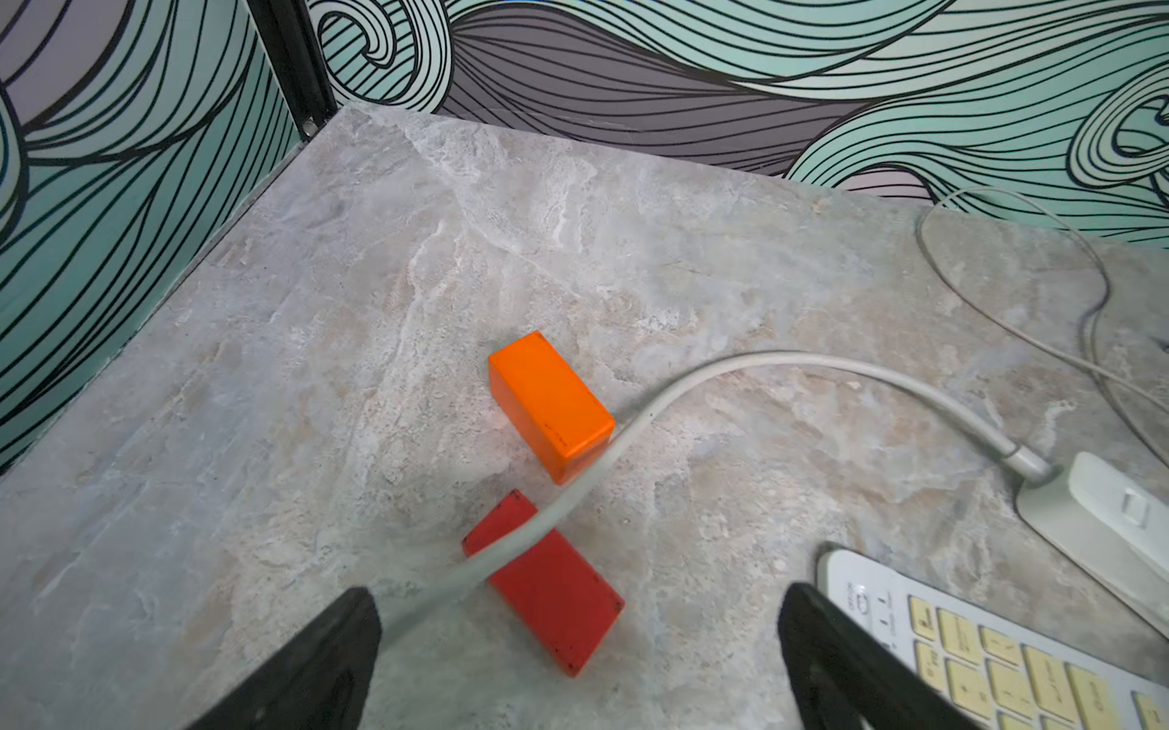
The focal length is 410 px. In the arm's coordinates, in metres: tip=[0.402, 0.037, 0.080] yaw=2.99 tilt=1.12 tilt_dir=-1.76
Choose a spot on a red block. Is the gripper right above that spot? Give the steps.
Red block: pixel (558, 622)
Spot straight below the gripper: (561, 638)
Offset right in the image ≈ -0.002 m
Offset up in the image ≈ 0.004 m
Image right, in the arm's axes = (cos(yaw), sin(yaw)) = (cos(2.99), sin(2.99)) = (-0.989, 0.151)
Image up, in the arm's axes = (-sin(yaw), cos(yaw)) = (-0.151, -0.989)
Move = offset right * image right + offset up * image up = -0.002 * (-0.989, 0.151) + 0.004 * (-0.151, -0.989) = (0.001, -0.004) m
Goal = tip + move = (0.402, 0.037) + (0.001, -0.004) = (0.403, 0.033) m
Distance to move = sqrt(0.001^2 + (-0.004)^2) = 0.004 m
Lined up (within 0.02 m)? 0.004 < 0.02, so yes
